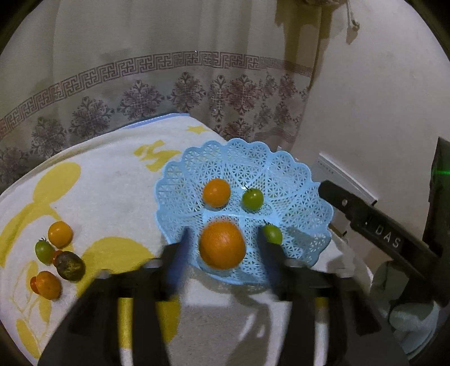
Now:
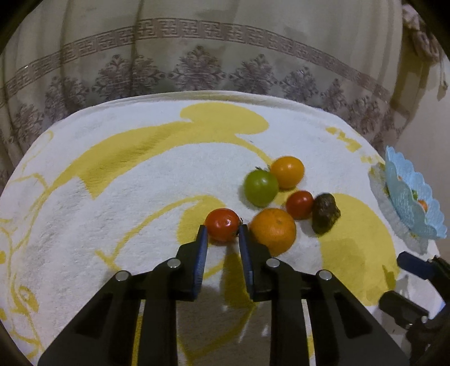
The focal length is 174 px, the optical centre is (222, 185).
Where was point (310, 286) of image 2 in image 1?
on the gripper
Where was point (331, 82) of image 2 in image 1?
[178, 79]
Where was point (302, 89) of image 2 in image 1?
[144, 103]
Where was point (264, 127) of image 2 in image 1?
[73, 183]
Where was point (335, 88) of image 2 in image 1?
[187, 82]
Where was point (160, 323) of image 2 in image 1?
on the gripper
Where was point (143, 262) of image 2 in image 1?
out of view
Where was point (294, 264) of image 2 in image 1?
[62, 301]
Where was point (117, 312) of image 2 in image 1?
on the gripper
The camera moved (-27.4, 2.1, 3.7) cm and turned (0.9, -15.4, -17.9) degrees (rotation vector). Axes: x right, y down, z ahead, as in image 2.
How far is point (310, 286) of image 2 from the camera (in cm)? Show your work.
Match in image 1: it moves with the camera, so can't triangulate
Depth by eye ~ 6.4 cm
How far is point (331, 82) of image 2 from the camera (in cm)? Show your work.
Match in image 1: (178, 79)
Lens distortion: too large to triangulate
Depth by eye ~ 41.8 cm
